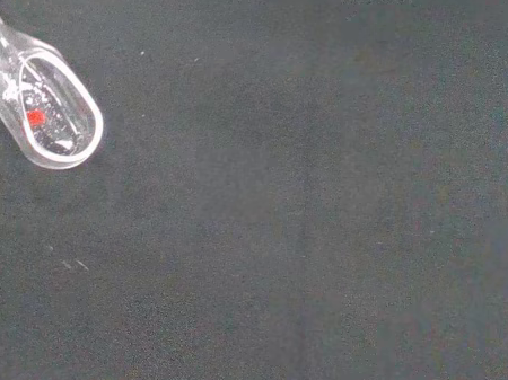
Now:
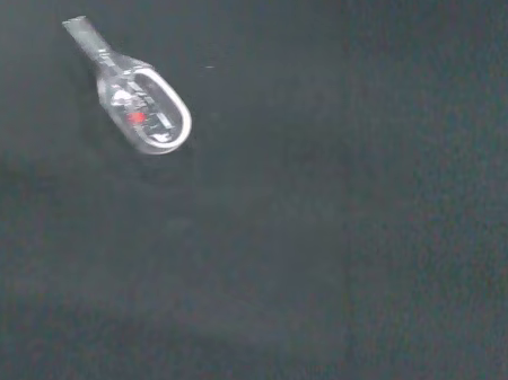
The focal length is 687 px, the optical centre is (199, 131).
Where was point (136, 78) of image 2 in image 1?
[35, 64]
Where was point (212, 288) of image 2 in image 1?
[113, 357]
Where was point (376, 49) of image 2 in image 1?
[359, 38]
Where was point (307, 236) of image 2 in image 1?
[250, 283]
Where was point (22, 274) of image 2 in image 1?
out of view
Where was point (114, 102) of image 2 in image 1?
[4, 94]
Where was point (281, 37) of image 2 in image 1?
[240, 18]
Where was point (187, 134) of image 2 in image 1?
[99, 145]
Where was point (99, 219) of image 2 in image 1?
out of view
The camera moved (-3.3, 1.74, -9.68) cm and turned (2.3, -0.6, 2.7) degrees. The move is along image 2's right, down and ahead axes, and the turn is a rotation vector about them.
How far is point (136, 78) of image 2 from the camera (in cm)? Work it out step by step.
Match in image 1: (35, 64)
Lens distortion: small
Corrected for the turn = (35, 64) rotated by (-2.3, 0.6, -2.7) degrees = (41, 99)
Shift in x = 41 - 136 = -95 px
Pixels from centre = 41 - 199 = -158 px
Depth = (focal length * move right - pixels from centre * move ahead) / shift = (687 * (-3.3) - (-158) * (-9.68)) / (-95) = (-2267.1 - 1529.44) / (-95) = -3796.54 / (-95) = 40.0 cm
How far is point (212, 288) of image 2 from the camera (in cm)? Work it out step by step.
Match in image 1: (113, 357)
Lens distortion: small
Corrected for the turn = (113, 357) rotated by (-2.3, 0.6, -2.7) degrees = (131, 391)
Shift in y = 391 - 288 = 103 px
Pixels from centre = 391 - 131 = 260 px
Depth = (focal length * move down - pixels from centre * move ahead) / shift = (687 * 1.74 - 260 * (-9.68)) / 103 = (1195.38 - (-2516.8)) / 103 = 3712.18 / 103 = 36.0 cm
